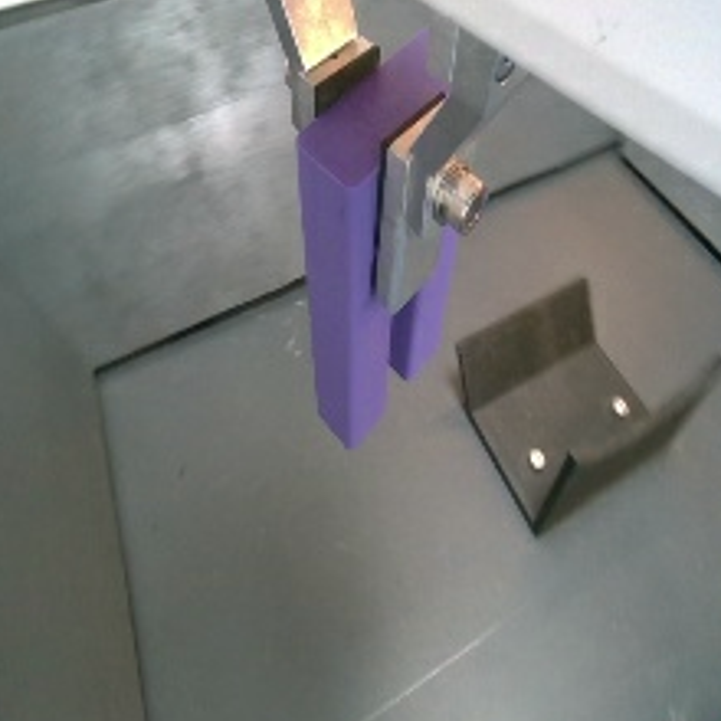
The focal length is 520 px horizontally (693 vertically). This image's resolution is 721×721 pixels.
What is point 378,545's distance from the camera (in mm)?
337

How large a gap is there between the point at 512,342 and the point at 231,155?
246 mm

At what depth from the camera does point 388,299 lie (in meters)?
0.140

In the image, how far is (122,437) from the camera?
1.206ft

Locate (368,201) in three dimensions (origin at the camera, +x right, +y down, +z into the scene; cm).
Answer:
(0.2, -2.9, 12.4)

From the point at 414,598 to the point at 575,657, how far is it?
96 mm

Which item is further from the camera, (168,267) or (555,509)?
(168,267)

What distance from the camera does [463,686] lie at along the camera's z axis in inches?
11.79

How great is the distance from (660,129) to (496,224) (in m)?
0.437

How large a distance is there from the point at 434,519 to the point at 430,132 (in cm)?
26.8

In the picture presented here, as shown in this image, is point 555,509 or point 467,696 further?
point 555,509

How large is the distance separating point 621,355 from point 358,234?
35.6cm

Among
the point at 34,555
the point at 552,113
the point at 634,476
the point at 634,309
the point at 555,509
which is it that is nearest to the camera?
the point at 34,555

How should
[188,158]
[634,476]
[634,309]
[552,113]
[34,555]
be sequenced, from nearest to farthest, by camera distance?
[34,555] → [634,476] → [188,158] → [634,309] → [552,113]

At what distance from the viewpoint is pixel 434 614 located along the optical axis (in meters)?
0.318

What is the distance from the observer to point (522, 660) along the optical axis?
1.009 ft

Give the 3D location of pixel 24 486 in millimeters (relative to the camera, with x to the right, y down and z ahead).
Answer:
(-197, 56, 289)

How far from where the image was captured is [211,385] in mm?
391

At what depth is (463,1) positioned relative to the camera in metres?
0.076

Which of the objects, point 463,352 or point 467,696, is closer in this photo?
point 467,696

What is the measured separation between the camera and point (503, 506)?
0.353m

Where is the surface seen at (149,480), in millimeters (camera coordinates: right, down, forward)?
(-148, 63, 352)

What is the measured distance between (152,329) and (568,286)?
1.063 feet
